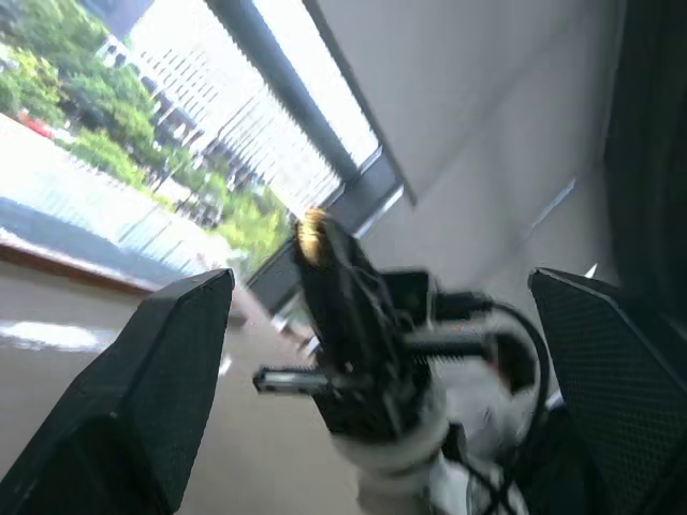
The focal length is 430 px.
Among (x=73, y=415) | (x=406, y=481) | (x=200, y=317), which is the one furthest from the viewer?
(x=406, y=481)

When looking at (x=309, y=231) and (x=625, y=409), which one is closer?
(x=625, y=409)

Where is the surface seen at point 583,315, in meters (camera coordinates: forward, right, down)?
(0.079, 0.046, 0.011)

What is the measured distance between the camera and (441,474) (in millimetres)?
242

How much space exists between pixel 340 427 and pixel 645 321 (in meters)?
0.173

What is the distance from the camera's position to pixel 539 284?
0.323 ft

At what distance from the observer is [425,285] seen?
0.228 metres

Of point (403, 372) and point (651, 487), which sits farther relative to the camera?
point (403, 372)

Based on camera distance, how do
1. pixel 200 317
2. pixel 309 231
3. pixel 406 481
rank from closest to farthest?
pixel 200 317
pixel 309 231
pixel 406 481

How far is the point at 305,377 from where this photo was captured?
0.193 metres

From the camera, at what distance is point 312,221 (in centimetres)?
17.0

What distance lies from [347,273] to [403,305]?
0.065m

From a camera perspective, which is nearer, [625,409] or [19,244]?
[625,409]

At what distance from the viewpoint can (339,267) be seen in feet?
0.553

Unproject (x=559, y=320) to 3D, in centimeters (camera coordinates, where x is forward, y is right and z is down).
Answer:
(8.8, 4.6, 1.3)

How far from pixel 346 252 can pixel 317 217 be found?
0.019 m

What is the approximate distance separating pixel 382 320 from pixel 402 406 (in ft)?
0.160

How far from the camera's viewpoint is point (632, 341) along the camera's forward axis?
0.065 m

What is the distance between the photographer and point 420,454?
0.219 metres

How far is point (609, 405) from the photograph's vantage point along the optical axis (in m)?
0.070

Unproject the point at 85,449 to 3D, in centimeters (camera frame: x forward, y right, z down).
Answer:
(5.5, -3.4, 2.5)
